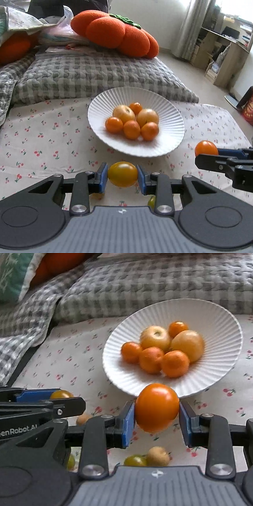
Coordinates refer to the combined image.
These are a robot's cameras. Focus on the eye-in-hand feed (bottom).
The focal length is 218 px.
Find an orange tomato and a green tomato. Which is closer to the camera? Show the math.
Orange tomato: at (157, 407), depth ≈ 13.4 cm
Green tomato: at (135, 460), depth ≈ 22.7 cm
Depths: 13.4 < 22.7
Closer to the camera: orange tomato
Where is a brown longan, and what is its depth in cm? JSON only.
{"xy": [157, 456], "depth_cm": 22.8}
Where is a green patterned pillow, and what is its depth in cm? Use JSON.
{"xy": [12, 266], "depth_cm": 49.1}
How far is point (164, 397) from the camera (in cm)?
13.8
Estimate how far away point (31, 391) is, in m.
0.20
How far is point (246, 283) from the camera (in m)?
0.37
